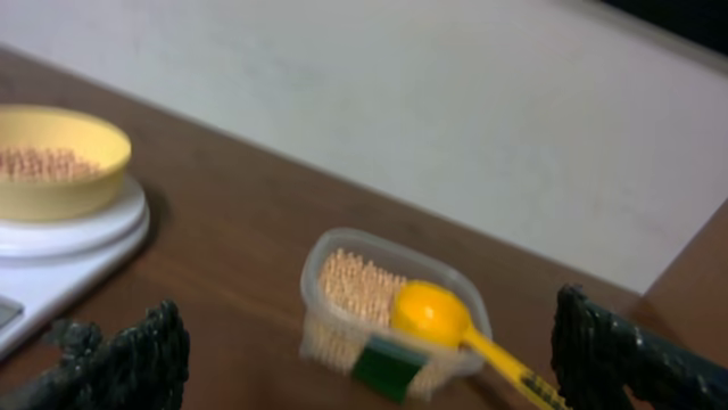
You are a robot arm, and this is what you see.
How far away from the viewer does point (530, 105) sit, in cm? 56.4 cm
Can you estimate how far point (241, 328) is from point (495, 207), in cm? 48.4 cm
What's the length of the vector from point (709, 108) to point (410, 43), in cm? 46.4 cm
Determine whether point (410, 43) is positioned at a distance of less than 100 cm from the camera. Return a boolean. true
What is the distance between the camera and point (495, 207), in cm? 64.2 cm
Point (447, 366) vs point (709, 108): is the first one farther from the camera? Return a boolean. false
